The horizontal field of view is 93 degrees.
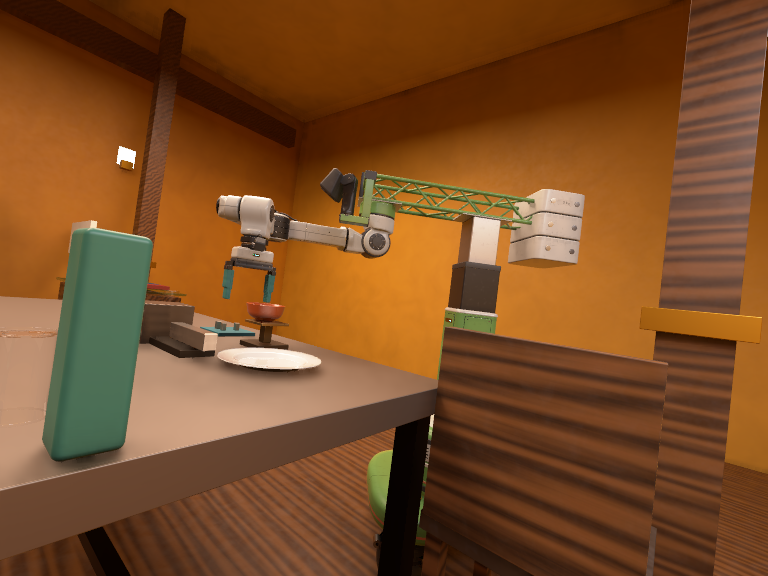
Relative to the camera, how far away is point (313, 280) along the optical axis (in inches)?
240.17

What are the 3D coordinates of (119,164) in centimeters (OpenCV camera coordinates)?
(-335.0, -156.4, 458.8)

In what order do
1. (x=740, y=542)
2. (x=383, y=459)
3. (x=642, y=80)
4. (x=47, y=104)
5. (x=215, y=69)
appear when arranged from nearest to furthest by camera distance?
(x=383, y=459)
(x=740, y=542)
(x=642, y=80)
(x=47, y=104)
(x=215, y=69)

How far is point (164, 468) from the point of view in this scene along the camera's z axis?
1.250 ft

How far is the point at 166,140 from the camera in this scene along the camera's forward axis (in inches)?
168.23

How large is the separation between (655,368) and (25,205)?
5.62 m

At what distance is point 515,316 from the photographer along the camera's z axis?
3.95m

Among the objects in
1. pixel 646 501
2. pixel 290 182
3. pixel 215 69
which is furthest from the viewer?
pixel 290 182

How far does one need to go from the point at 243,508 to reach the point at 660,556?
4.834ft

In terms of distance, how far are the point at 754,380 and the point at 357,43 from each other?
5.11 metres

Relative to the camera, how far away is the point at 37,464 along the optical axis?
32.7 cm

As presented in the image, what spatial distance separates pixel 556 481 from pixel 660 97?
160.01 inches

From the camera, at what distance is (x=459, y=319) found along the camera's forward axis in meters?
1.36

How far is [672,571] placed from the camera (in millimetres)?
1039

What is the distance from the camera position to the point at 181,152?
16.840ft

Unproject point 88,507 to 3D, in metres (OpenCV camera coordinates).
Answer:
(-0.271, 0.202, 0.333)

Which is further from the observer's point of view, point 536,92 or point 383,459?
point 536,92

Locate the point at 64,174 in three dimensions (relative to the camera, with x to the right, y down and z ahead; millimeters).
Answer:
(-3698, -1314, 4192)

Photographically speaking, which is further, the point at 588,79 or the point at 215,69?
the point at 215,69

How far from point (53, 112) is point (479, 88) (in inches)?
194.91

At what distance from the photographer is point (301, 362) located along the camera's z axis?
87.1cm

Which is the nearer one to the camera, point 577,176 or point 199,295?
point 577,176

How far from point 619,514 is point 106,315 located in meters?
0.77
